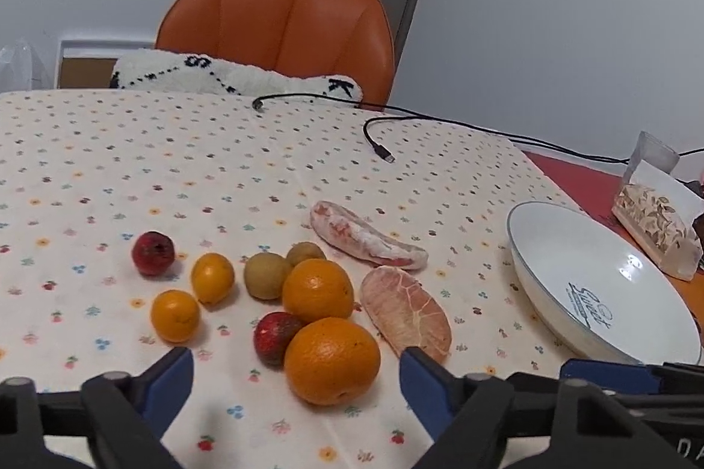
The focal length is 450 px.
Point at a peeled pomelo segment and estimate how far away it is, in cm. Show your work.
Position in the image: (409, 317)
Edges: (383, 335), (431, 297)
Span in pixels = sqrt((431 - 383)^2 + (335 - 297)^2) = 61 px
Real span: about 3.5 cm
Depth = focal length * real span / span in pixels = 450 * 3.5 / 61 = 25.8 cm
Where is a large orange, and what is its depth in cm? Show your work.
Position in the image: (332, 361)
Edges: (290, 342), (372, 383)
Span in pixels = sqrt((372 - 290)^2 + (383 - 342)^2) = 92 px
Real span: about 4.1 cm
Depth = focal length * real span / span in pixels = 450 * 4.1 / 92 = 20.1 cm
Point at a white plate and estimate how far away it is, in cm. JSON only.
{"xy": [592, 287], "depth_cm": 33.4}
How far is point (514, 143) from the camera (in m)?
0.67
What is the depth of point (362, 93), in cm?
81.8
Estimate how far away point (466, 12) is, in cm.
134.9
